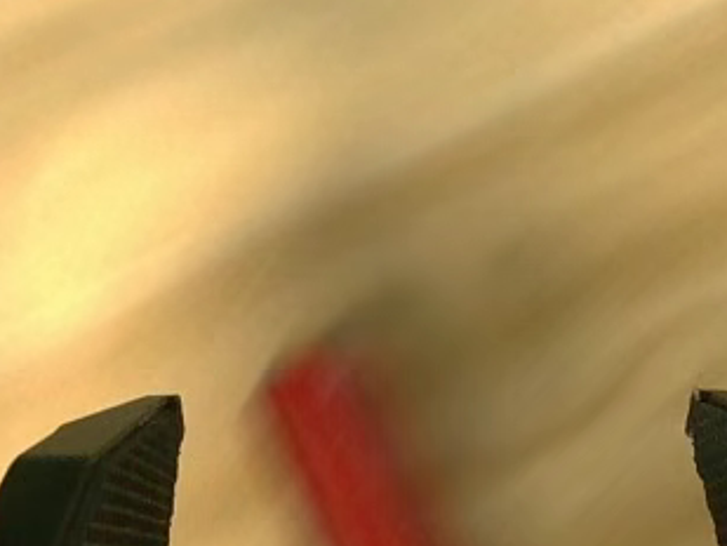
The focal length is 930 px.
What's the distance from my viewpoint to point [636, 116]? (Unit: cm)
21.9 cm.
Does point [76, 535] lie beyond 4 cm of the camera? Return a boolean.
True
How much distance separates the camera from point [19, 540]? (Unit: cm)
6.9 cm.
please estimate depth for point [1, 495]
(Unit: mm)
75 mm.
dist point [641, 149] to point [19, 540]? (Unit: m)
0.179 m.
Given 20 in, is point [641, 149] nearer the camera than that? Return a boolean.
True
